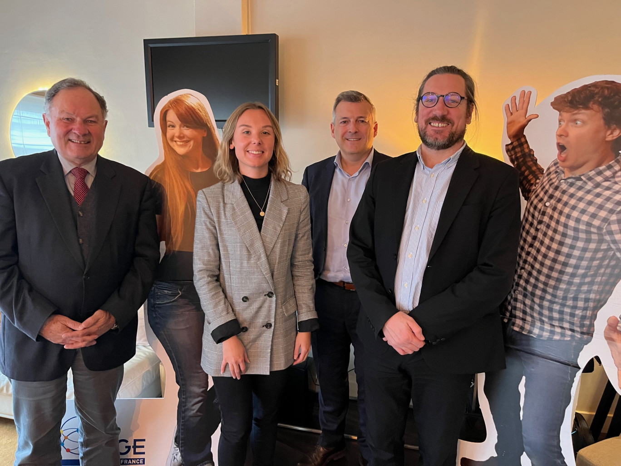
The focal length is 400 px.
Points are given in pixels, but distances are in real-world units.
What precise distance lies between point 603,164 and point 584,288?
51cm

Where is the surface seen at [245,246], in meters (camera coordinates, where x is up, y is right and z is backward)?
(-0.06, -0.27, -1.62)

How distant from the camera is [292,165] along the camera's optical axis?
307 cm

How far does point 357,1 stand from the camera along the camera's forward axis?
2725 millimetres

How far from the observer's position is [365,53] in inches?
109

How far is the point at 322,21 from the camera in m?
2.81

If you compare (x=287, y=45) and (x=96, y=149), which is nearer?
(x=96, y=149)

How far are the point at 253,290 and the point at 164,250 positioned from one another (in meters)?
0.71

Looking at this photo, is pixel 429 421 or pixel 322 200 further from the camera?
pixel 322 200

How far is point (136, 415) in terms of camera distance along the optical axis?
2.13 metres

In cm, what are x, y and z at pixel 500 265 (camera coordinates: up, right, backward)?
(-12, 69, -145)

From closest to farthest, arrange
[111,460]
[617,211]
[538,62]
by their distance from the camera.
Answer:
[617,211], [111,460], [538,62]

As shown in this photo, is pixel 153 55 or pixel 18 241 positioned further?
pixel 153 55

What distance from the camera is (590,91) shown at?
1633 mm

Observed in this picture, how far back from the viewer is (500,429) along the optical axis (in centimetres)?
188

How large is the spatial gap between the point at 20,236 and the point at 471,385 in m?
2.64

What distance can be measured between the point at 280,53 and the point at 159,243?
174 centimetres

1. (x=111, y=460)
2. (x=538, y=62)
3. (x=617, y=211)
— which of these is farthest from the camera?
(x=538, y=62)

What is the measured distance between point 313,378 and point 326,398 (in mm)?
646

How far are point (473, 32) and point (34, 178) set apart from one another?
264 cm

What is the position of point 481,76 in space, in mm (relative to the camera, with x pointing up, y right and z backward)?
(1026, 1124, -2596)

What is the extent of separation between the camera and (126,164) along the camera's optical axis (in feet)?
10.4

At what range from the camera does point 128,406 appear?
6.98 ft
